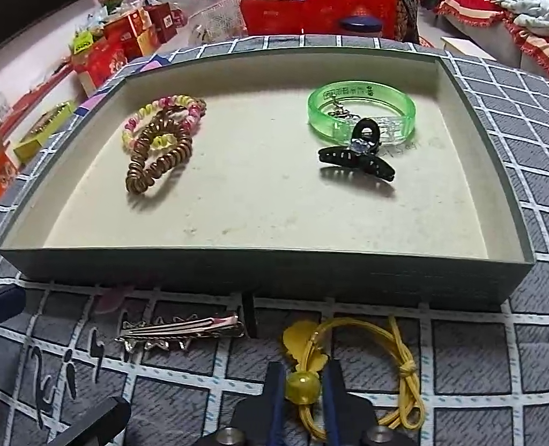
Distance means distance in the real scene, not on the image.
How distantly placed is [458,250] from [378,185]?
0.186 feet

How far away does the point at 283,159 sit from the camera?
202 millimetres

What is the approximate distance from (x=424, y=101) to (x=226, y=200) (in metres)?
0.183

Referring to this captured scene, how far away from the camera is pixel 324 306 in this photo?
13.9 cm

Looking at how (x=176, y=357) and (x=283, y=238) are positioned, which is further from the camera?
(x=283, y=238)

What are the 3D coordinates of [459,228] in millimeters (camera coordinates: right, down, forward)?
(97, -1, 155)

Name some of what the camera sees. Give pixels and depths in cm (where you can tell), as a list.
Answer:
- green bangle (361, 106)
- yellow hair tie (405, 370)
- beaded bracelet (162, 112)
- tray (256, 275): 13.4 cm
- brown spiral tie (157, 160)

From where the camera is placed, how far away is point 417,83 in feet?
0.806

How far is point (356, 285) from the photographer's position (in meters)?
0.129

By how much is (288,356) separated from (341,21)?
68.9cm

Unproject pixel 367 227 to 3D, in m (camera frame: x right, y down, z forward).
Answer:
(0.046, 0.001, 0.160)

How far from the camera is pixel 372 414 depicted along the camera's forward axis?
0.256 ft

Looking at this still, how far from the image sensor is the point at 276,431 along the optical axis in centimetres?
7.4

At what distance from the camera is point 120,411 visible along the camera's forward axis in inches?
3.93

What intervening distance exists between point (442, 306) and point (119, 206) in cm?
19.8

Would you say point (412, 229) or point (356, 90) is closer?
point (412, 229)

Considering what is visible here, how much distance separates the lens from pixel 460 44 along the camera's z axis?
4.297 feet

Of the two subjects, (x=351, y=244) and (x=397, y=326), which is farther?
(x=351, y=244)
